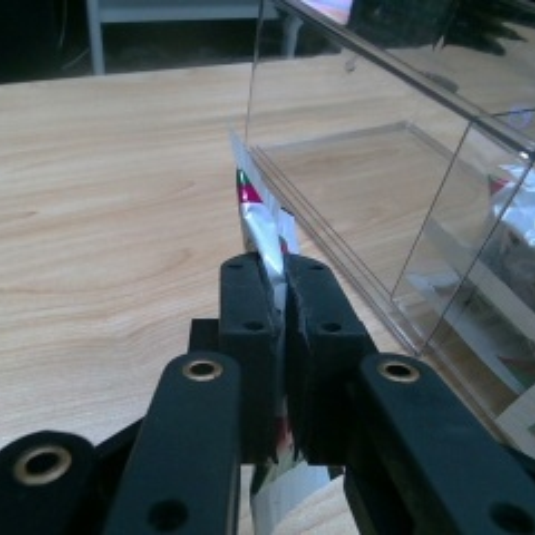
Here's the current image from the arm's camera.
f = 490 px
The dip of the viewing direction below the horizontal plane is 44°.
